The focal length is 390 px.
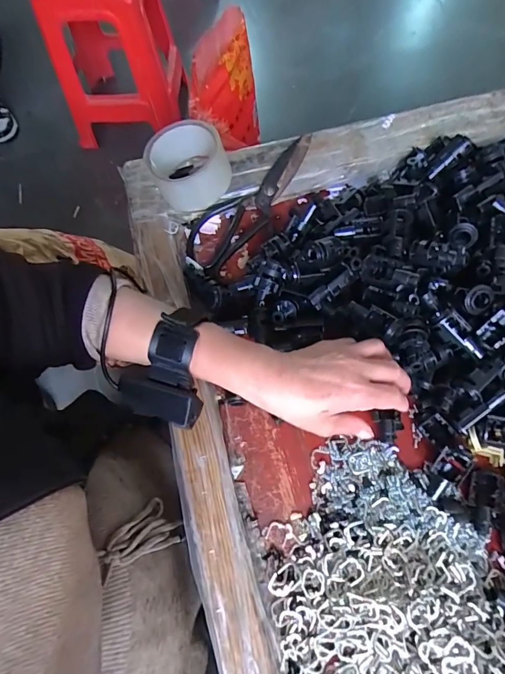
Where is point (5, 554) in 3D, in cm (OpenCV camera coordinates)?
(-11.6, 10.2, 18.2)

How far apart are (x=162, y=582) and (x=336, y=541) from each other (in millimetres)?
153

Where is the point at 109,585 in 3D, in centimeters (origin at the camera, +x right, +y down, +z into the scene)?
(-10.9, 18.9, 29.5)

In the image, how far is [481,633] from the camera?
0.996 feet

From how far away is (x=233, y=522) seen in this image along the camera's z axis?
0.341 metres

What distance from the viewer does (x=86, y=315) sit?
29.4 centimetres

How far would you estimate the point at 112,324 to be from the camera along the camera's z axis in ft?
1.022

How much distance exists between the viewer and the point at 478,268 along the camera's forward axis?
0.377 metres

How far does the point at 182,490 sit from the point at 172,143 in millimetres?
376

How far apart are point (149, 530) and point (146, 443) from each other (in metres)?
0.142

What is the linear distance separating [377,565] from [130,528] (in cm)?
21.1

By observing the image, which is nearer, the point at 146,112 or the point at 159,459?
the point at 159,459

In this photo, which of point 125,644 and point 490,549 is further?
point 490,549

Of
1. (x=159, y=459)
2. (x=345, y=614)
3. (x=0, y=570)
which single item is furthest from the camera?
(x=159, y=459)

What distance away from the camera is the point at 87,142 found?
5.112 ft

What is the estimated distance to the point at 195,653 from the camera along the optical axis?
37.4cm

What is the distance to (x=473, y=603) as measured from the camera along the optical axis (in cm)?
31.3

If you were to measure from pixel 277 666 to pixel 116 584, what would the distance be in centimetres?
14.4

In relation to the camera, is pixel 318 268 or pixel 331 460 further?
pixel 318 268

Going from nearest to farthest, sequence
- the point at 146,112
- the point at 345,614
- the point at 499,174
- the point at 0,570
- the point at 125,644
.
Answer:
the point at 0,570 < the point at 125,644 < the point at 345,614 < the point at 499,174 < the point at 146,112

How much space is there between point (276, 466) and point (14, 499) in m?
0.232

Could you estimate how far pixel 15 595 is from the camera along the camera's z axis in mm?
182

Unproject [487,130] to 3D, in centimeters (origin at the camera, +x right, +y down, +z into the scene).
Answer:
(28.7, -25.3, 47.8)
